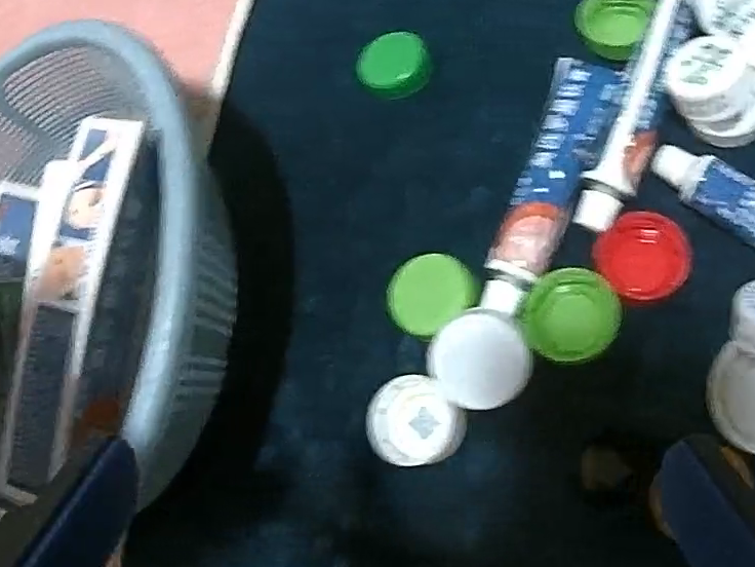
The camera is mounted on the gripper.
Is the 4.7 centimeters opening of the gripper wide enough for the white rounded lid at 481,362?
Yes.
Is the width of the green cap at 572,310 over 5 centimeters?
No.
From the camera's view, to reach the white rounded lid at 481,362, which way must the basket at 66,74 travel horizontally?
right
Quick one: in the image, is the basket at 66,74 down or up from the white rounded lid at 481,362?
up
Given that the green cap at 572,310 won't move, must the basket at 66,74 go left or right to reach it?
right
